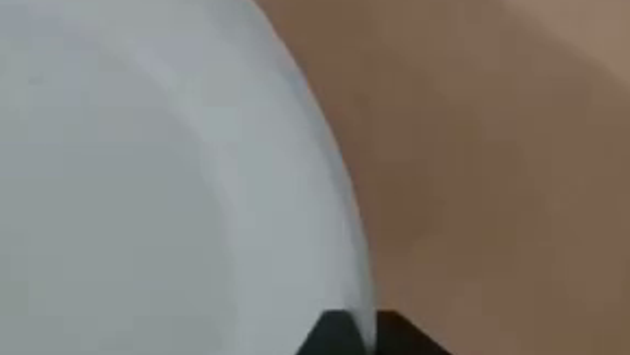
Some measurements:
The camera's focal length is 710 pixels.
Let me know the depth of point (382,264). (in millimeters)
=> Approximately 161 mm.
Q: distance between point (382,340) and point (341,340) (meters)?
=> Approximately 0.005 m.
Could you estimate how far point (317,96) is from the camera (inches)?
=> Approximately 6.0 in.
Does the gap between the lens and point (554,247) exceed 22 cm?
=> Nope.
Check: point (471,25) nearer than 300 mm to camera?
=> Yep.
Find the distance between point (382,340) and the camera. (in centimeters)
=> Approximately 8.9 cm.
